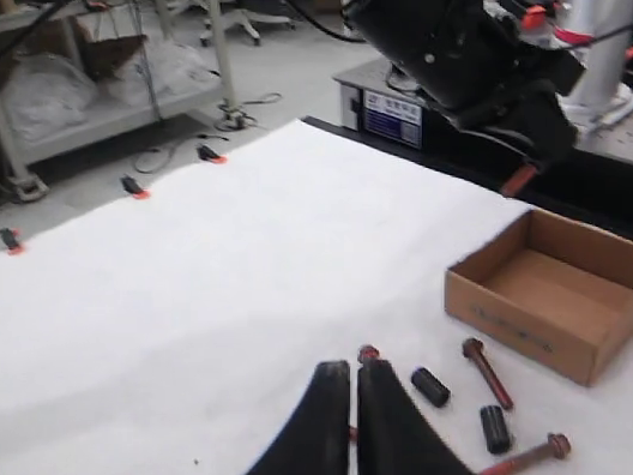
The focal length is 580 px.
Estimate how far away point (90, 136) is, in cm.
241.2
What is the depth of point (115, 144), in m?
2.669
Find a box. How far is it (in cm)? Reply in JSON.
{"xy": [558, 288], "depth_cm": 57.2}
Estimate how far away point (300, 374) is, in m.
0.516
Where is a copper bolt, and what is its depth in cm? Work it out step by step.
Position in the image: (555, 448)
Edges: (481, 471), (569, 442)
Size in pixels = √((569 - 481)² + (471 - 442)²) = 93 px
True size ≈ 6.6 cm
Distance = focal length · true size / size in pixels = 580 · 6.6 / 93 = 41.2 cm
